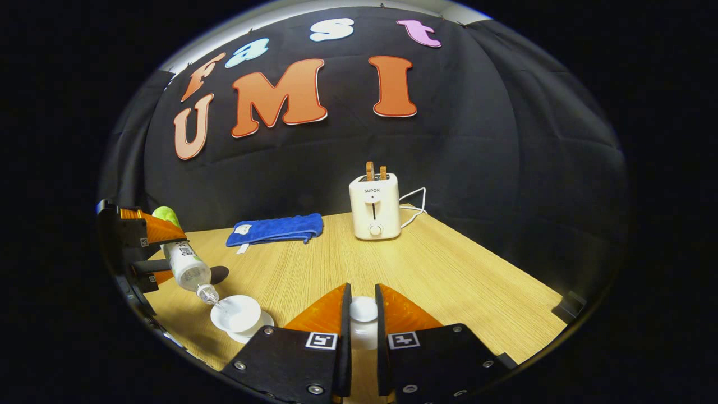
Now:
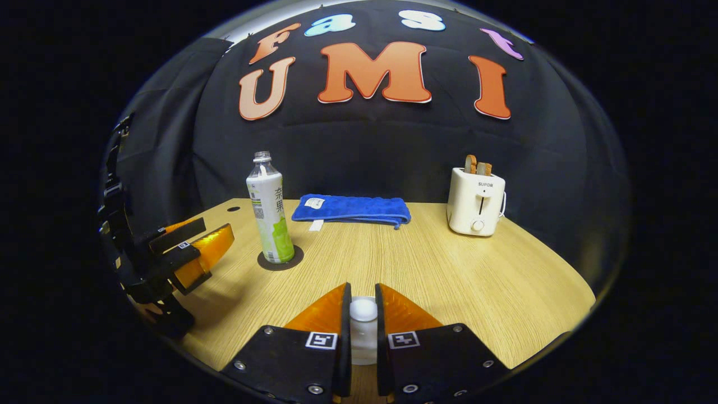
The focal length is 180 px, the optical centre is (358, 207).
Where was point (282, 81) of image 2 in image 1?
[205, 119]
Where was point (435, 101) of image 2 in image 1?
[331, 115]
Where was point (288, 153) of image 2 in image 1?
[217, 187]
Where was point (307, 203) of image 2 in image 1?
[237, 230]
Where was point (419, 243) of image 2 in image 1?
[320, 254]
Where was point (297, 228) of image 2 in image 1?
[228, 252]
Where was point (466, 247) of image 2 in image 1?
[366, 252]
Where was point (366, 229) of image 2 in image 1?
[280, 246]
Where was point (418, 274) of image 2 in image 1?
[307, 281]
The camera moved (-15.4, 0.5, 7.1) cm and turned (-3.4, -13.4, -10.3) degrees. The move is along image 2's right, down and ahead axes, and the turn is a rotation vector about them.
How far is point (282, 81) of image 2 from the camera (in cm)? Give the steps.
Same point in image 1: (205, 119)
Lens distortion: too large to triangulate
Depth by eye ≈ 49.6 cm
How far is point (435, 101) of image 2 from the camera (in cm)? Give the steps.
Same point in image 1: (331, 115)
Lens distortion: too large to triangulate
Depth by eye ≈ 47.4 cm
